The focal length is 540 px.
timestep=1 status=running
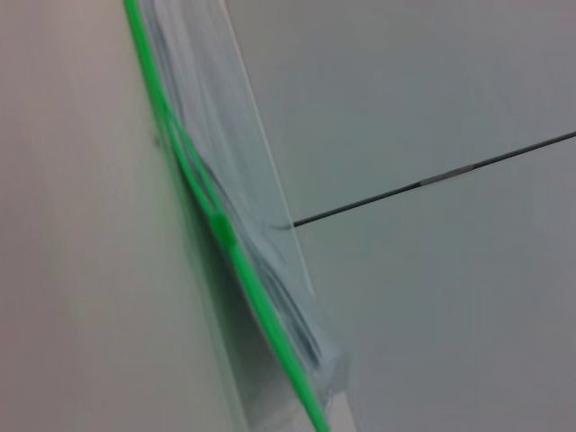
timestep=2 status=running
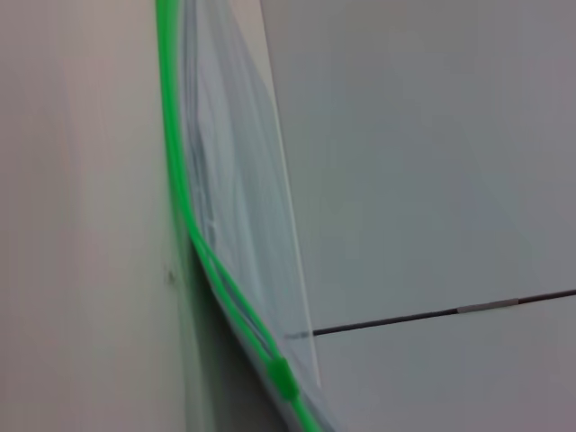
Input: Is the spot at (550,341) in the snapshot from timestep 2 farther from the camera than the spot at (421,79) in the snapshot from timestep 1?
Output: no
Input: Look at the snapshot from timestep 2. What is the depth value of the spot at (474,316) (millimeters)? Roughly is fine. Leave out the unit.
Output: 398
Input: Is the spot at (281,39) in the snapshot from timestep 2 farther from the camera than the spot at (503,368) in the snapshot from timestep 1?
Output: yes
